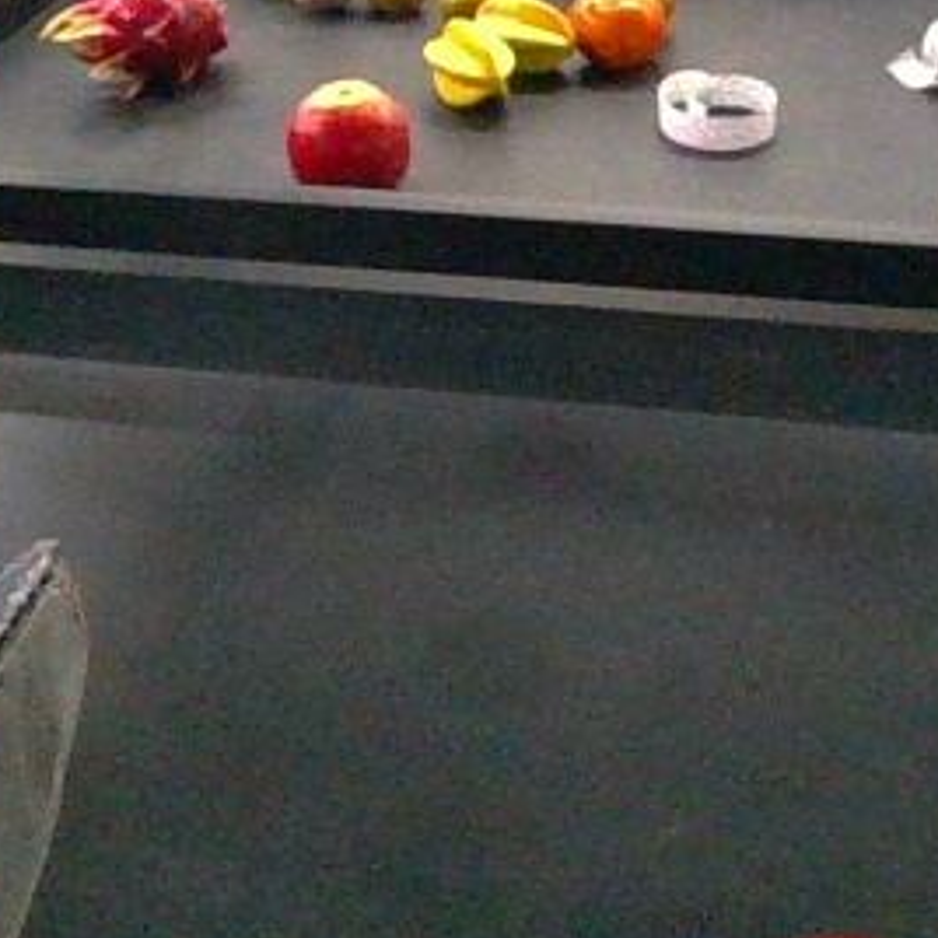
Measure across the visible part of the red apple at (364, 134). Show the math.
Actual size: about 9.4 cm
Opposite edges: (288, 134), (411, 134)
Apparent size = 411 - 288 = 123 px
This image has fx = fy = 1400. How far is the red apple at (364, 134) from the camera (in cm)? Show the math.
Distance from the camera = focal length * actual size / apparent size = 1400 * 9.4 / 123 = 107.0 cm
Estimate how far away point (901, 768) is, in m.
0.609
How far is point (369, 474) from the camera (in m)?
0.790
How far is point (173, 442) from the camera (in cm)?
82.0
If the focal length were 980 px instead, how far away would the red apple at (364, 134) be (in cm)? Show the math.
Distance from the camera = focal length * actual size / apparent size = 980 * 9.4 / 123 = 74.9 cm
